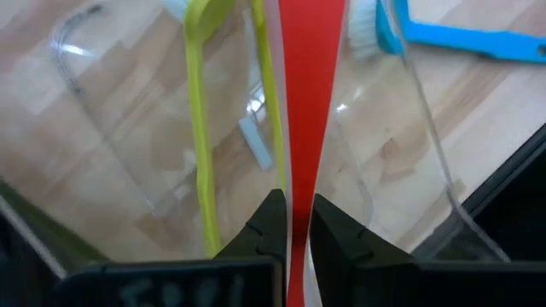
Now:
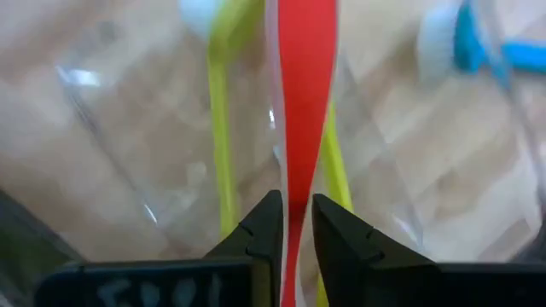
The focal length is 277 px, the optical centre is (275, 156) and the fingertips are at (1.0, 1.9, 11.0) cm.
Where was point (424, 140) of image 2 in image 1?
[365, 113]
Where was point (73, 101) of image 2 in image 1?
[65, 73]
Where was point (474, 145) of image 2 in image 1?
[409, 117]
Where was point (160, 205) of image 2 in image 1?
[150, 186]
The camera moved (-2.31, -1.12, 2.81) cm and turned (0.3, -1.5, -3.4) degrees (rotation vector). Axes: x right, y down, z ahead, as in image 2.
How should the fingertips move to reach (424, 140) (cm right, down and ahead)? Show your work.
Match in image 1: (365, 113)
Lens distortion: small
With the camera's turn undone = (365, 113) rotated by (-0.3, 1.5, 3.4) degrees = (375, 120)
Parallax in x = 375 - 424 = -49 px
Pixels from centre = 375 - 275 = 100 px
Depth = (focal length × move right - pixels from centre × move ahead) / parallax = (277 × (-2.31) - 100 × 2.81) / (-49) = (-639.87 - 281) / (-49) = -920.87 / (-49) = 18.8 cm
Right of the camera = (x - centre x) × depth / focal length = (424 - 275) × 18.8 / 277 = 10.1 cm
Down from the camera = (y - centre y) × depth / focal length = (140 - 156) × 18.8 / 277 = -1.1 cm
From the fingertips = (right, down, depth) - fingertips = (10.1, -1.1, 18.8) - (1.0, 1.9, 11.0) = (9.1, -3.0, 7.8) cm
Would the fingertips close on that exact spot? no
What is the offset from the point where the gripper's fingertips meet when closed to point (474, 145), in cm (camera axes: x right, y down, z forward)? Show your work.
Match in image 1: (409, 117)
Lens distortion: small
With the camera's turn undone = (409, 117) rotated by (-0.3, 1.5, 3.4) degrees = (420, 126)
Parallax in x = 420 - 474 = -54 px
Pixels from centre = 420 - 275 = 145 px
Depth = (focal length × move right - pixels from centre × move ahead) / parallax = (277 × (-2.31) - 145 × 2.81) / (-54) = (-639.87 - 407.45) / (-54) = -1047.32 / (-54) = 19.4 cm
Right of the camera ≈ 14.1 cm
Down from the camera ≈ -0.8 cm
From the fingertips = (right, down, depth) - fingertips = (14.1, -0.8, 19.4) - (1.0, 1.9, 11.0) = (13.1, -2.7, 8.4) cm
Would the fingertips close on that exact spot? no
